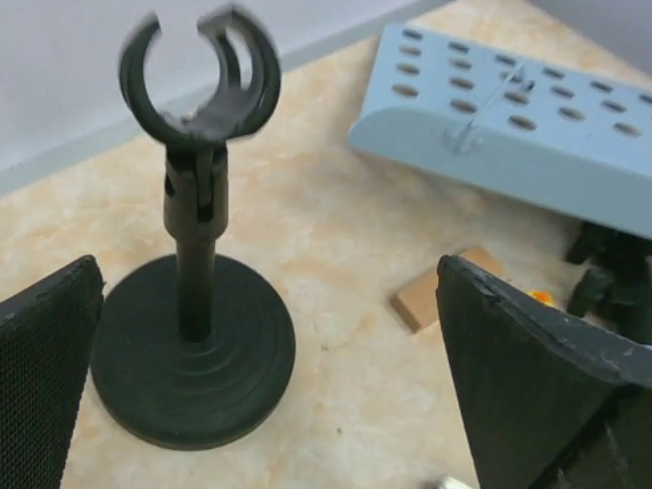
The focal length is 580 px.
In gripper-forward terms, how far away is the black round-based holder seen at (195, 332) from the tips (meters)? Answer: 0.056 m.
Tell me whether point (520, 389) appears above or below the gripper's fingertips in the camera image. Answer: Below.
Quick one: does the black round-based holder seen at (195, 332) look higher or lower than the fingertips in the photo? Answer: Lower.
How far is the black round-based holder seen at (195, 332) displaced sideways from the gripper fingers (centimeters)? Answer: 3.8 cm left.
